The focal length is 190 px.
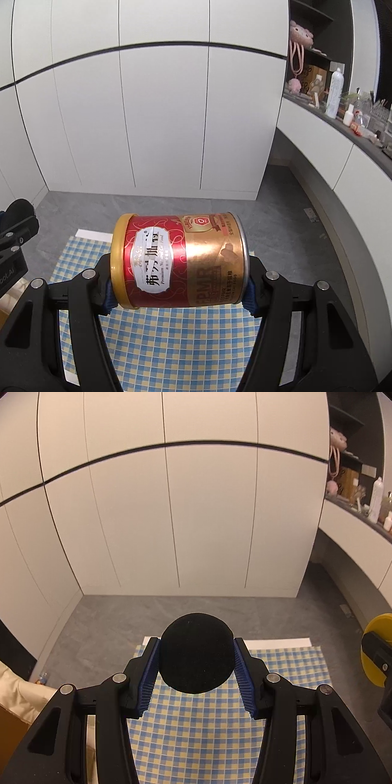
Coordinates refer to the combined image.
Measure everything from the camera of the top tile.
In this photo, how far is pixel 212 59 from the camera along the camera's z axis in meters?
0.769

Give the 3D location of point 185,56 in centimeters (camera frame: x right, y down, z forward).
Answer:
(-3.6, -71.5, 75.7)

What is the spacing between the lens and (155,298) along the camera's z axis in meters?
0.077

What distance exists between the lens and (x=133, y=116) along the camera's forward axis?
38.05 inches

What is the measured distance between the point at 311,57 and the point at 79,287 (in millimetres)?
1726

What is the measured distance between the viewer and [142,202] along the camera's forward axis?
1319 mm

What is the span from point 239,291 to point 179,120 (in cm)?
104.4

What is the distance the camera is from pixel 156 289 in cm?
7.6

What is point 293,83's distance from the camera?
952 mm

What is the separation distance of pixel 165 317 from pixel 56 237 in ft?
3.509

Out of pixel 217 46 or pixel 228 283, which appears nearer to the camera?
pixel 228 283

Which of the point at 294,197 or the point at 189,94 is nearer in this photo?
the point at 189,94

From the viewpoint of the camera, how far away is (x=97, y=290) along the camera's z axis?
2.55 inches

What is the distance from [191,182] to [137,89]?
706 mm

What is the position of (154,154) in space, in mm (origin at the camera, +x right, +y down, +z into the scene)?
(-259, -265, 1140)

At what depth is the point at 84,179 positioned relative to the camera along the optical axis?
125.3cm

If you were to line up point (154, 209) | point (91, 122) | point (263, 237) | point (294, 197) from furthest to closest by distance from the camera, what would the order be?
point (294, 197)
point (154, 209)
point (263, 237)
point (91, 122)
